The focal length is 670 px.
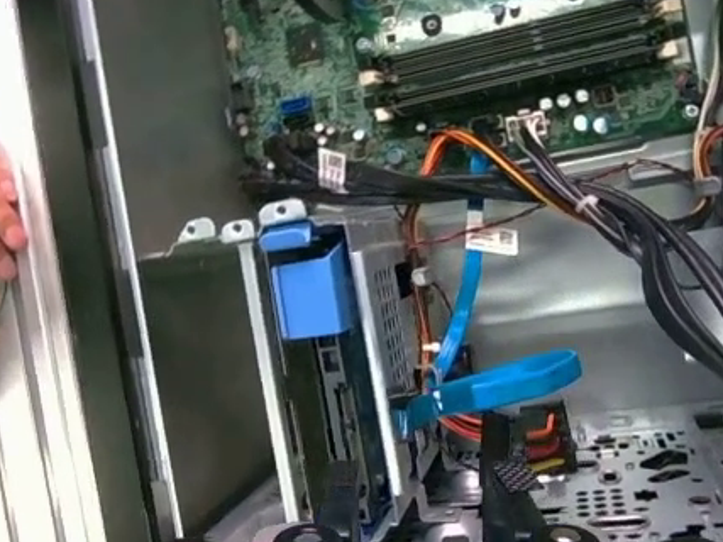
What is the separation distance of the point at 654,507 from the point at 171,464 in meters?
0.19

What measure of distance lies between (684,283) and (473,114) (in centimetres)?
14.2

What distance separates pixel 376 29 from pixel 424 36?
0.088ft

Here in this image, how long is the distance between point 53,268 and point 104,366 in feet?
0.82

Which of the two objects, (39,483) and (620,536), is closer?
(620,536)

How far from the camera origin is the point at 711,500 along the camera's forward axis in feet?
0.85

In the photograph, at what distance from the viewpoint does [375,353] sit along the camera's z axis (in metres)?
0.24

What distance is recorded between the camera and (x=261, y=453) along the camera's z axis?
351mm

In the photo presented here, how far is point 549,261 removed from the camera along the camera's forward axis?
364 mm

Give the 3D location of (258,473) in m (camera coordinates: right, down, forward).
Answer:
(-0.051, 0.100, 0.341)

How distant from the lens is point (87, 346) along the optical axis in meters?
0.24

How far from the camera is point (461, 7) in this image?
347 mm

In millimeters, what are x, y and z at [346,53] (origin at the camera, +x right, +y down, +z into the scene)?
(-8, -121, 367)

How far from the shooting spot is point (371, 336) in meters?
0.24

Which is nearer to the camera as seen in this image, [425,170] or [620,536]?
[620,536]

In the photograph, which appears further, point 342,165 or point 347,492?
point 342,165

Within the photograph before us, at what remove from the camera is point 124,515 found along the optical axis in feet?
0.80
